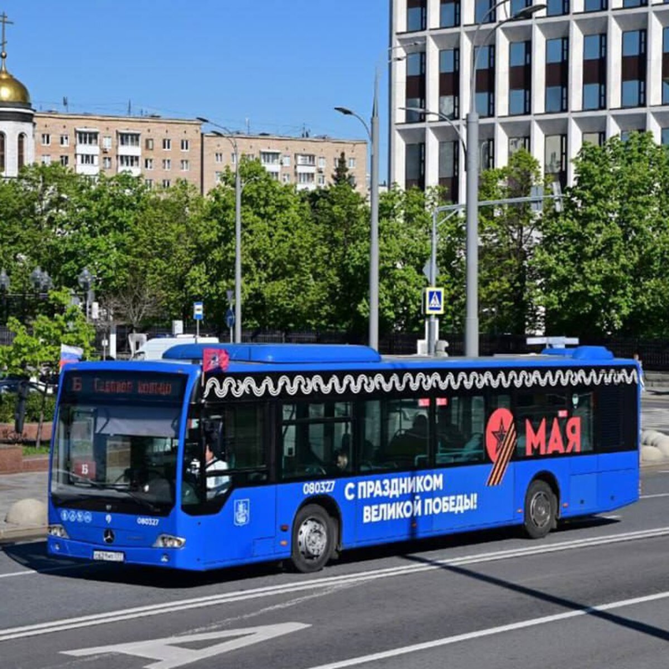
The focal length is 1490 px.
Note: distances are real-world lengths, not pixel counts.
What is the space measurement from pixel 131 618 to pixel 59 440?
9.79 ft

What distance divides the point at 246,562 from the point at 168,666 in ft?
14.5

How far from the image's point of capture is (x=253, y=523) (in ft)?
51.4

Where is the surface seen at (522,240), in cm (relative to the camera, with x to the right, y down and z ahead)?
(865, -436, 6888)

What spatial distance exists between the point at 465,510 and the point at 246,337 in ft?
196

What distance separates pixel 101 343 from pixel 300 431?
63.4 m

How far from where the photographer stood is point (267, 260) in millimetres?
73938

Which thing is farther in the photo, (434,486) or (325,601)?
(434,486)

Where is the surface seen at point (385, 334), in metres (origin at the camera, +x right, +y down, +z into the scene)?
(2.49, 0.01, 72.81)

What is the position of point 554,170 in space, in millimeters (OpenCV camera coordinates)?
(11626, -8679, 78938)

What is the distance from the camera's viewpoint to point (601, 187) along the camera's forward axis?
62875 millimetres

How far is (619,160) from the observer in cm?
6384

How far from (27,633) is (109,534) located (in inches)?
107

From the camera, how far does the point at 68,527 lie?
1572 cm

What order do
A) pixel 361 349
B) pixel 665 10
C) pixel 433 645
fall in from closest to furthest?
pixel 433 645
pixel 361 349
pixel 665 10

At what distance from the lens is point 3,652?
1179cm

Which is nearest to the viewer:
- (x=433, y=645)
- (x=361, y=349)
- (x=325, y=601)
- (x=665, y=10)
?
(x=433, y=645)

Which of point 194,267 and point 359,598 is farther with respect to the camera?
point 194,267

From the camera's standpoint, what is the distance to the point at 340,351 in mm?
17109

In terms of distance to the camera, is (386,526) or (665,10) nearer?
(386,526)

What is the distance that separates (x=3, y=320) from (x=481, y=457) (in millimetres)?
58939

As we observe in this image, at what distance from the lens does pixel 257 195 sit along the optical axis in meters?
74.2

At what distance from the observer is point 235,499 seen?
610 inches
